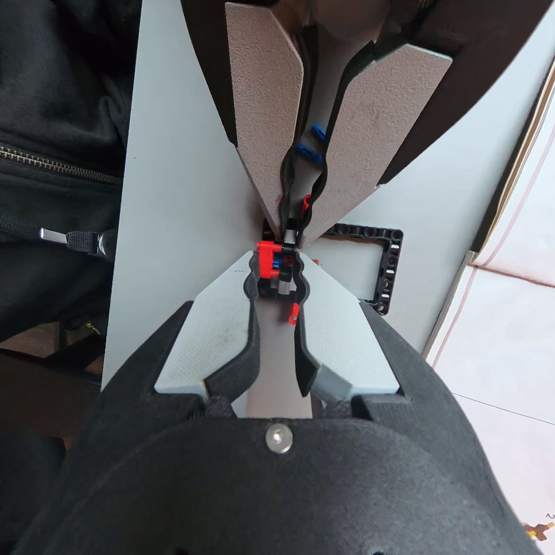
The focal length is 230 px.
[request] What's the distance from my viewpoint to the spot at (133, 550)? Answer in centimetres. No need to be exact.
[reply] I'd estimate 4 cm.
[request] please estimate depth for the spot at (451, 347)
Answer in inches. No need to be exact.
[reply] 6 in, roughly.
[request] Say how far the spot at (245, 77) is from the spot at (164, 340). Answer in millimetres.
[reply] approx 91 mm
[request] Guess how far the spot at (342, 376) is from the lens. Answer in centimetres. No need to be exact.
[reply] The spot at (342, 376) sits about 7 cm away.
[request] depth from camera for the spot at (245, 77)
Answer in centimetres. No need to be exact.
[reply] Its depth is about 8 cm.
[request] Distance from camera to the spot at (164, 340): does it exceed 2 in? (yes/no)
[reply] Yes.
